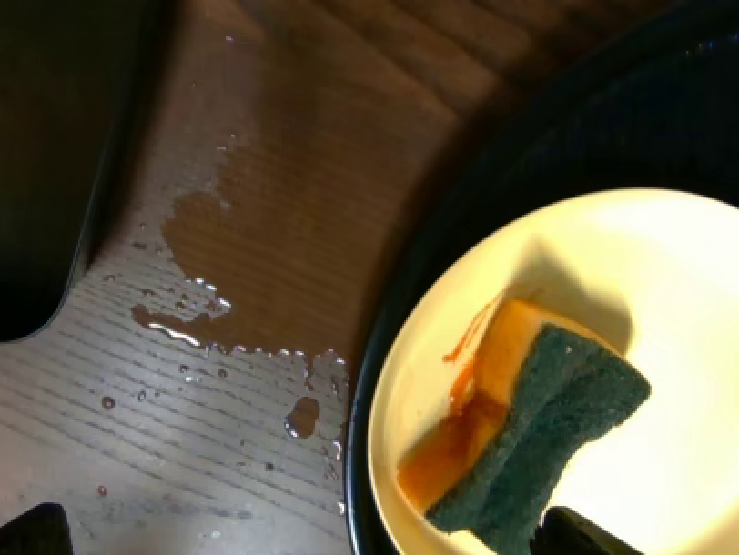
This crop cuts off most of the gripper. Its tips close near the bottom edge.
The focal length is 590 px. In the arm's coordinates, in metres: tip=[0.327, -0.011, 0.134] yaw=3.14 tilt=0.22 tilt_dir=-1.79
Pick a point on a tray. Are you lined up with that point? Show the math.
Tray: at (696, 110)
Spot straight below the gripper: (284, 328)
Offset right in the image ≈ 0.148 m
Offset up in the image ≈ 0.084 m
Image right, in the arm's axes = (cos(yaw), sin(yaw)) = (cos(3.14), sin(3.14)) = (-1.000, 0.002)
Image up, in the arm's axes = (-sin(yaw), cos(yaw)) = (-0.002, -1.000)
Move = offset right × image right + offset up × image up = 0.148 × (-1.000, 0.002) + 0.084 × (-0.002, -1.000) = (-0.148, -0.084) m
New position = tip + move = (0.327, -0.011) + (-0.148, -0.084) = (0.179, -0.095) m
Distance to move = √((-0.148)² + (-0.084)²) = 0.170 m
Lined up (within 0.02 m)? 0.170 ≥ 0.02, so no
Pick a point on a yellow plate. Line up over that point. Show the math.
Yellow plate: at (652, 262)
Spot straight below the gripper: (284, 328)
Offset right in the image ≈ 0.140 m
Offset up in the image ≈ 0.028 m
Image right, in the arm's axes = (cos(yaw), sin(yaw)) = (cos(3.14), sin(3.14)) = (-1.000, 0.002)
Image up, in the arm's axes = (-sin(yaw), cos(yaw)) = (-0.002, -1.000)
Move = offset right × image right + offset up × image up = 0.140 × (-1.000, 0.002) + 0.028 × (-0.002, -1.000) = (-0.140, -0.028) m
New position = tip + move = (0.327, -0.011) + (-0.140, -0.028) = (0.187, -0.039) m
Distance to move = √((-0.140)² + (-0.028)²) = 0.143 m
Already lined up (within 0.02 m)? 0.143 ≥ 0.02, so no
